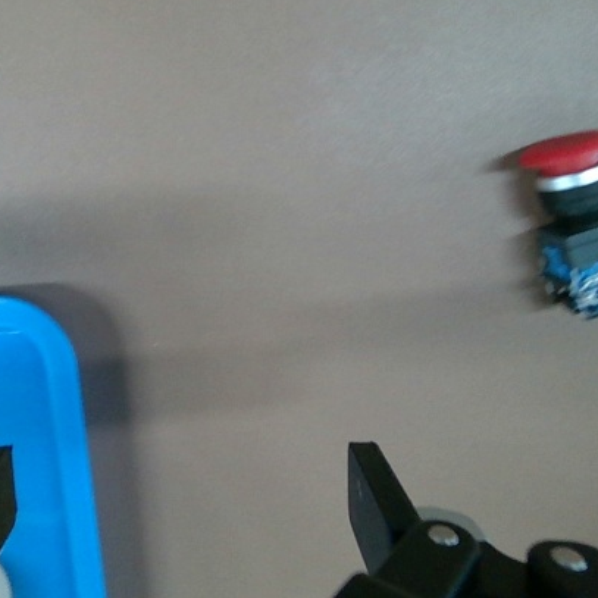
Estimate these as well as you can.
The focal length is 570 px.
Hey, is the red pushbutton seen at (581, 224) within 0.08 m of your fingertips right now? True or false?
False
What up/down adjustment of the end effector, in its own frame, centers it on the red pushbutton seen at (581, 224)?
0.060 m up
